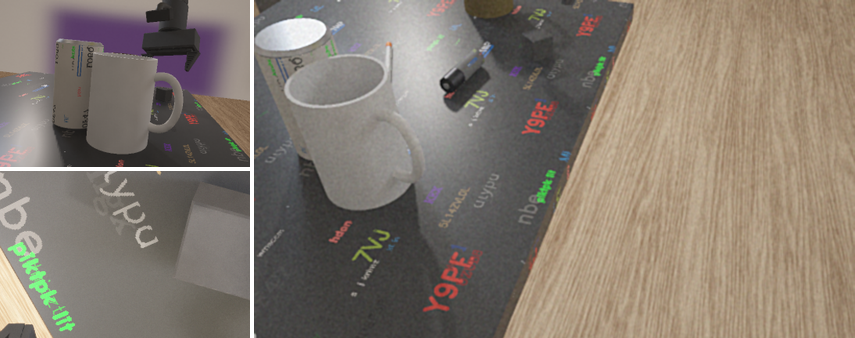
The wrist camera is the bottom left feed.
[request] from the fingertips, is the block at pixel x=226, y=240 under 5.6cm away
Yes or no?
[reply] Yes
